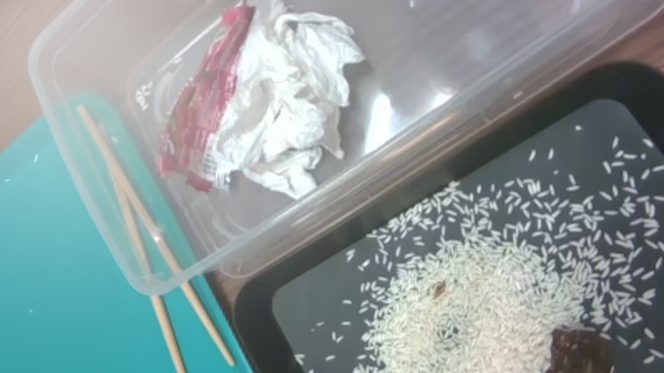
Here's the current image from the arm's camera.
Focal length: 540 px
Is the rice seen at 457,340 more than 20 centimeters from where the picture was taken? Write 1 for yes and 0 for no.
1
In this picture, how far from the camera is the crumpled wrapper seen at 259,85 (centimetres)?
The crumpled wrapper seen at 259,85 sits about 33.9 centimeters away.
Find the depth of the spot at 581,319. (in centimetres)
32.0 centimeters or so.
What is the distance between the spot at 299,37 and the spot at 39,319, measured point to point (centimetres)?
Around 31.9 centimeters.
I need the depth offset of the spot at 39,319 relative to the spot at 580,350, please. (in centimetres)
I'd say 11.3 centimeters.
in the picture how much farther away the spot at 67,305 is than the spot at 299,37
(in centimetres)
Close to 7.5 centimeters.
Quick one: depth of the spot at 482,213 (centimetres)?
Its depth is about 34.1 centimeters.
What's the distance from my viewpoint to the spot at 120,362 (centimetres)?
40.0 centimeters from the camera.
